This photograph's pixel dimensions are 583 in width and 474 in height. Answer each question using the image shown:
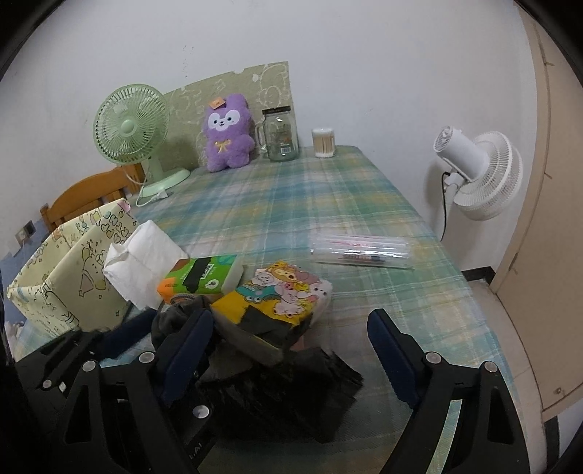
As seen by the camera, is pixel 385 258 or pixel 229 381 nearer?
pixel 229 381

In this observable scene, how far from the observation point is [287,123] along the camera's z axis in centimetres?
48.2

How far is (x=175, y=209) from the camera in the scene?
1.307 ft

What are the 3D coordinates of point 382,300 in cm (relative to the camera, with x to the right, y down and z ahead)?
(7.7, 4.2, 17.3)

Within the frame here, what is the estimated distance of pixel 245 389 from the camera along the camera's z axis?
4.23 inches

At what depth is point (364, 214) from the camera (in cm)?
28.2

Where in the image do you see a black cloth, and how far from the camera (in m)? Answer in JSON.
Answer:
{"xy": [284, 394], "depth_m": 0.094}

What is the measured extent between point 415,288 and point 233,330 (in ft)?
0.508

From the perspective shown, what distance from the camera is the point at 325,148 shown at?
0.505 meters

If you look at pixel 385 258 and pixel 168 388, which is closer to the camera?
pixel 168 388

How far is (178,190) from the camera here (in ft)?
1.652

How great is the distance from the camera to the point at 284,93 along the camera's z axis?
52.0cm

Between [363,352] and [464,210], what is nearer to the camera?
[363,352]

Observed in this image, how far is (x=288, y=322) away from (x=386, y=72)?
2.306ft

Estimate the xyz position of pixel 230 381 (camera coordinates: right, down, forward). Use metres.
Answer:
(-0.036, 0.079, 0.116)

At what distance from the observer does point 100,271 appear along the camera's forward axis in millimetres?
161

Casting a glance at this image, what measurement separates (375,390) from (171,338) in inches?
4.83

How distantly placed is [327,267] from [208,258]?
0.117 meters
